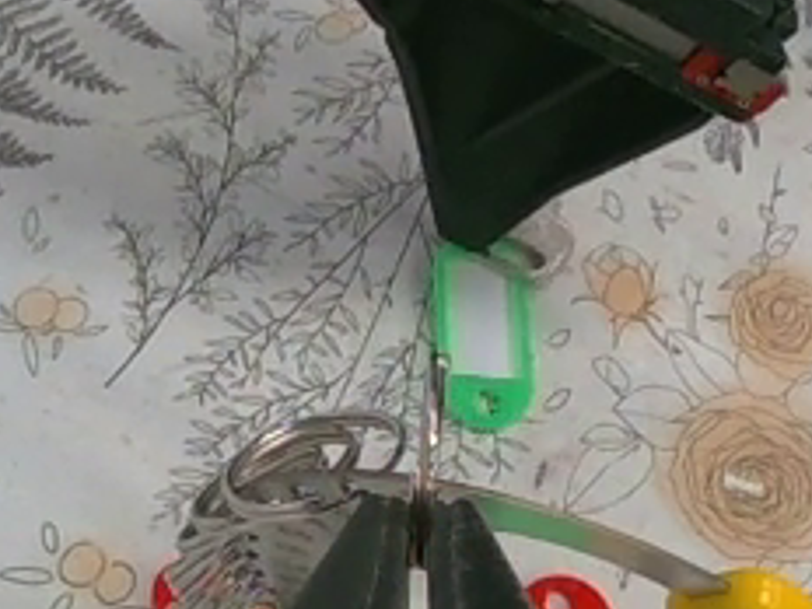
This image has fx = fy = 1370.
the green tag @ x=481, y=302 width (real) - 23 mm
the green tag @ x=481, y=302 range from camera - 313 mm
